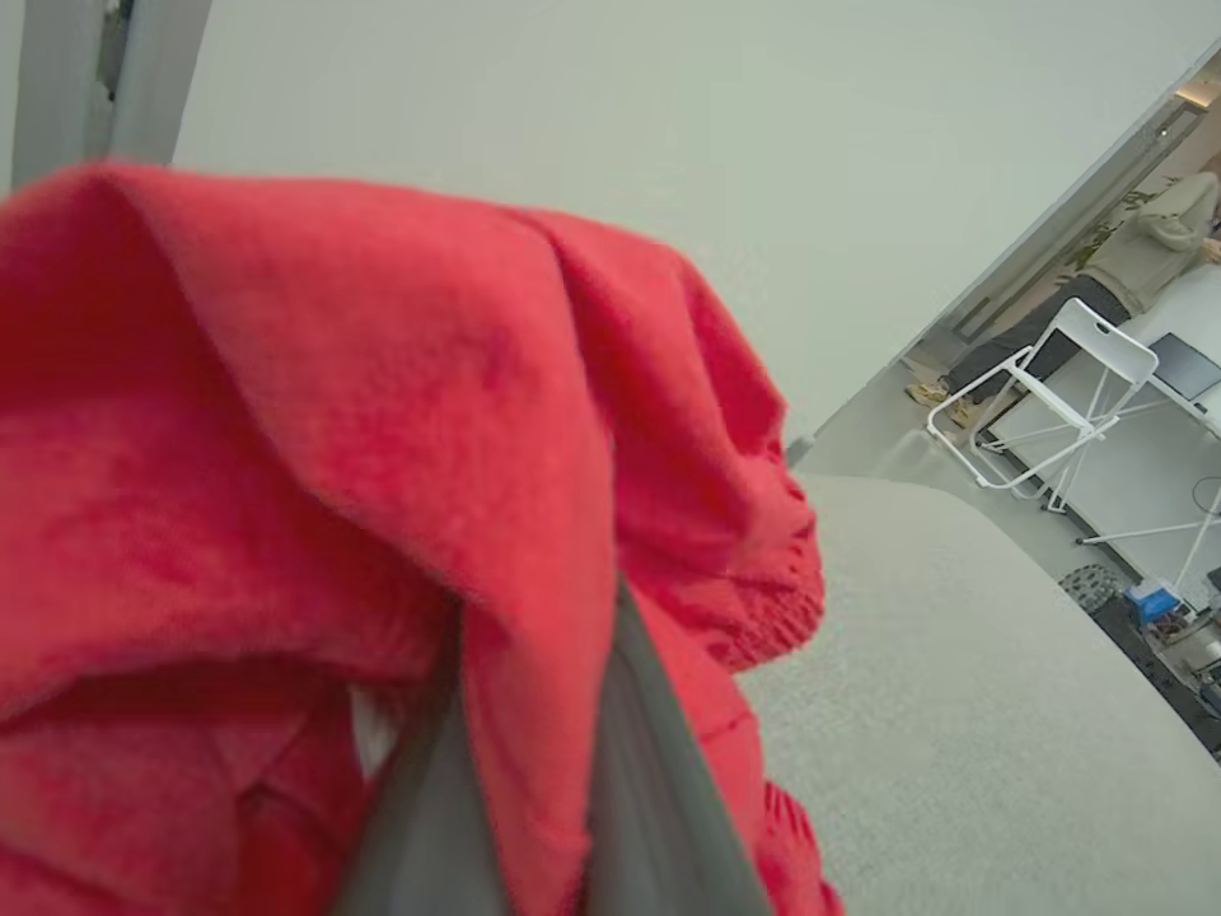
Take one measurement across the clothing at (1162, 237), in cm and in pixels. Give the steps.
Physical size: about 27.4 cm
Endpoints: (1137, 212), (1190, 265)
Size in pixels = sqrt((1190 - 1137)^2 + (265 - 212)^2) = 75 px
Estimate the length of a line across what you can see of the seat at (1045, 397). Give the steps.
Physical size: about 44.1 cm
Endpoints: (1007, 359), (1089, 442)
Size in pixels = sqrt((1089 - 1007)^2 + (442 - 359)^2) = 117 px
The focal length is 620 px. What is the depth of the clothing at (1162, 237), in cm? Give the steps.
Distance = focal length * physical size / size in pixels = 620 * 27.4 / 75 = 226.5 cm
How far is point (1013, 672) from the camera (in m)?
0.40
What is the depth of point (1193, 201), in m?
2.13
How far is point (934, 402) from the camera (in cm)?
283.7
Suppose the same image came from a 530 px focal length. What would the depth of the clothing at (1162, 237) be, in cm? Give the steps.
Distance = focal length * physical size / size in pixels = 530 * 27.4 / 75 = 193.6 cm
